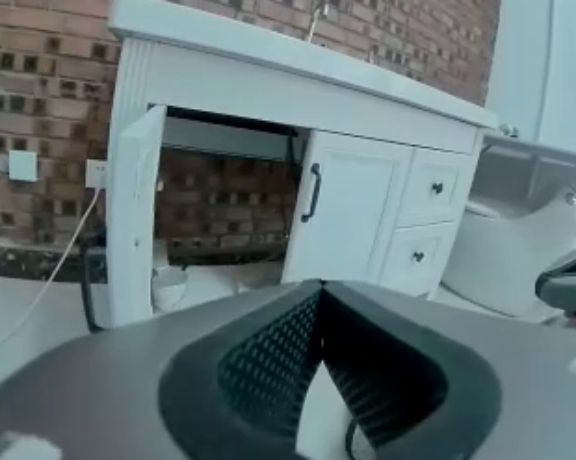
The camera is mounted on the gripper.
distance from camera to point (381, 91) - 46.8 cm
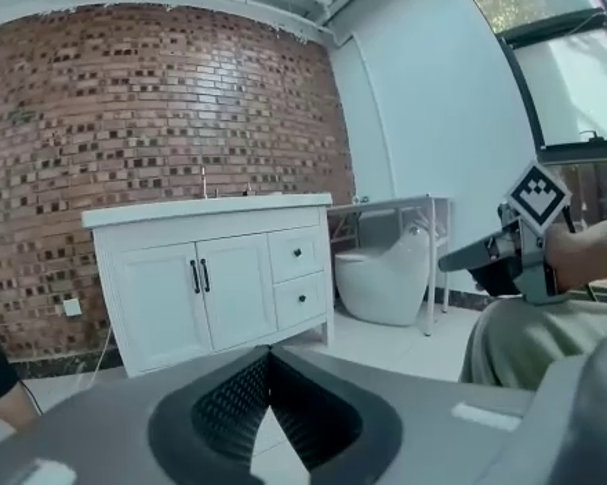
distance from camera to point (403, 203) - 107.6 cm
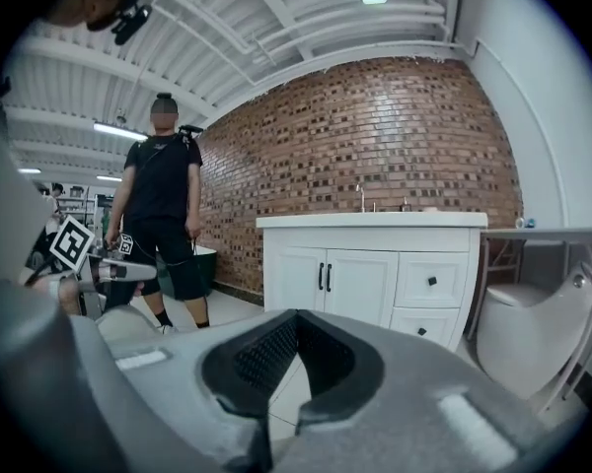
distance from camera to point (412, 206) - 83.8 cm
